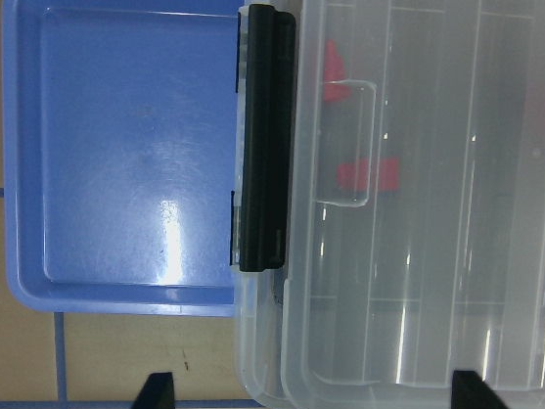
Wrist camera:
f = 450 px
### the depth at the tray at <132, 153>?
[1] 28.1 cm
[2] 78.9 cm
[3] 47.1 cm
3

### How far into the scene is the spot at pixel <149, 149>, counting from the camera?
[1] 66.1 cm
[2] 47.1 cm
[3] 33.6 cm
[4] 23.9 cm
2

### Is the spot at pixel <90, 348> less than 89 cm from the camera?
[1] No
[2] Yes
2

